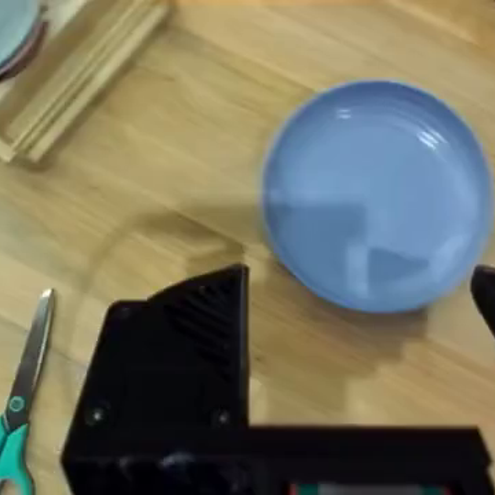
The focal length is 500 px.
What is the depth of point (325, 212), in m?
0.41
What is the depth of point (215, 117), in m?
0.42
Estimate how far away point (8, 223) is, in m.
0.42
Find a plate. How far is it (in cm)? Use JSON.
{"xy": [378, 194], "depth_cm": 40.8}
